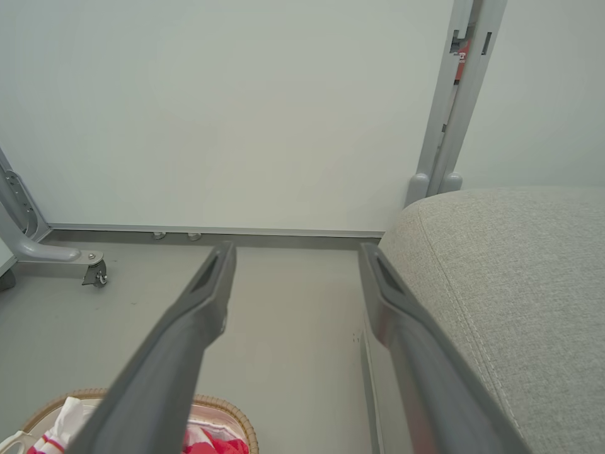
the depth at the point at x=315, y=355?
About 0.564 m from the camera.

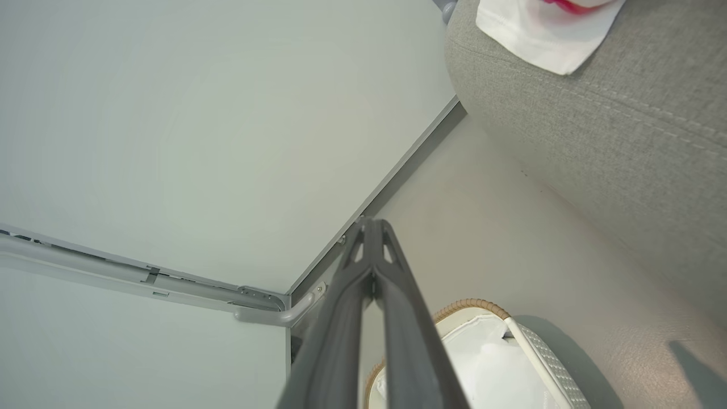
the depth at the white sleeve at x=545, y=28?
About 0.203 m from the camera.

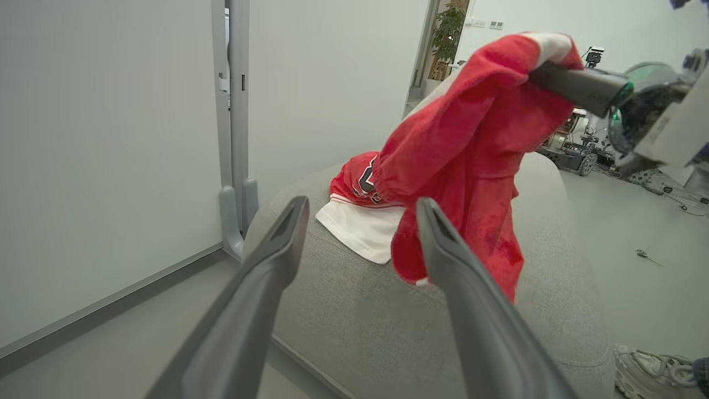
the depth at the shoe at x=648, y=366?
About 0.551 m from the camera.

